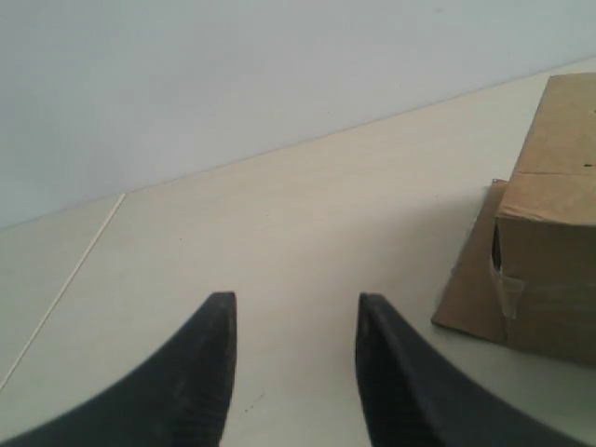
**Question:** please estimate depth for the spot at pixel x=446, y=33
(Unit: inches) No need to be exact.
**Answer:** 24 inches

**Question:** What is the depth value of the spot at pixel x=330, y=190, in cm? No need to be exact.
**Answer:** 55 centimeters

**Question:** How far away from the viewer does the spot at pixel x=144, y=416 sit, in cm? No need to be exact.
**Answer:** 6 centimeters

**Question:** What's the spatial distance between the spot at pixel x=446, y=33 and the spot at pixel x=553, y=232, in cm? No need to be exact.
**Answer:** 44 centimeters

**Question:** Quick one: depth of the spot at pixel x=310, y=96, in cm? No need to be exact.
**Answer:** 65 centimeters

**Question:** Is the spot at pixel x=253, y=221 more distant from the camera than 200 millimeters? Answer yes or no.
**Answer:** yes

